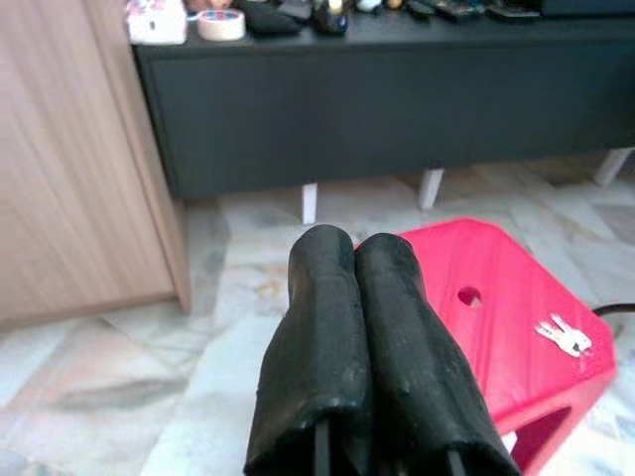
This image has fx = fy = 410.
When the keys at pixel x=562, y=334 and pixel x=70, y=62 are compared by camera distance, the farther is pixel x=70, y=62.
